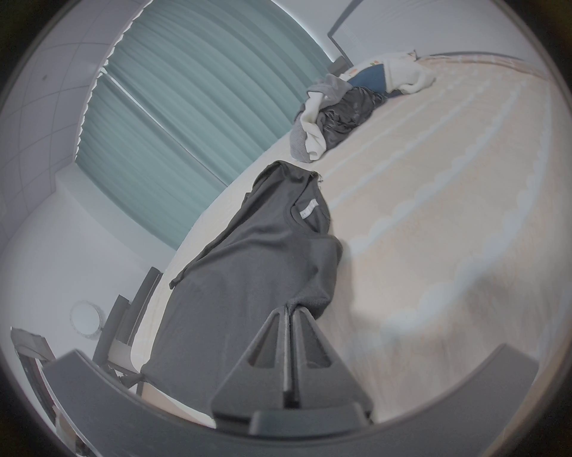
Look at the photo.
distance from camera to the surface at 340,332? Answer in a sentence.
The surface at 340,332 is at a depth of 0.10 meters.
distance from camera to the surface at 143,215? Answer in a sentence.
The surface at 143,215 is at a depth of 1.82 meters.
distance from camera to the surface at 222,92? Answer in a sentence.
The surface at 222,92 is at a depth of 1.11 meters.
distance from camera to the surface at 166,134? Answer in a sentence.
The surface at 166,134 is at a depth of 1.26 meters.
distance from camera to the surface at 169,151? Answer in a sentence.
The surface at 169,151 is at a depth of 1.39 meters.
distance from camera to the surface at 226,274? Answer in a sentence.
The surface at 226,274 is at a depth of 0.25 meters.
